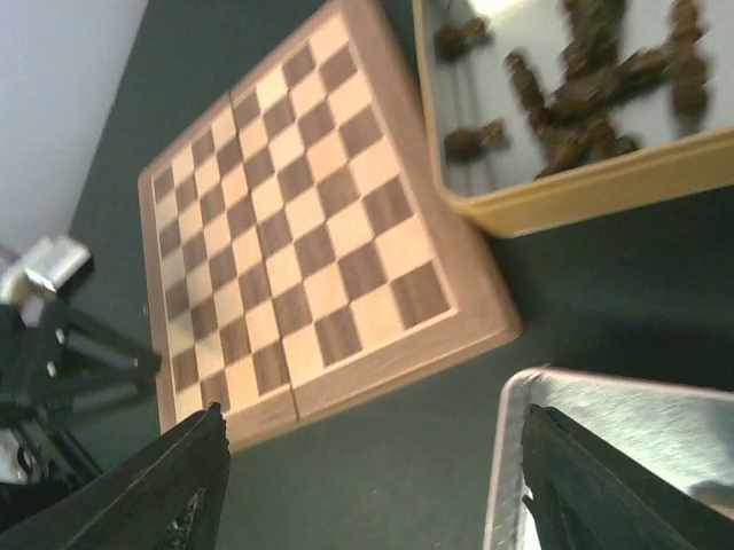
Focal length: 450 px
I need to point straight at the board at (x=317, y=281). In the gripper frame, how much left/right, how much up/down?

It's 3.6 centimeters to the left and 6.0 centimeters down.

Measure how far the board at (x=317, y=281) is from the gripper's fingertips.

I estimate 20.4 centimeters.

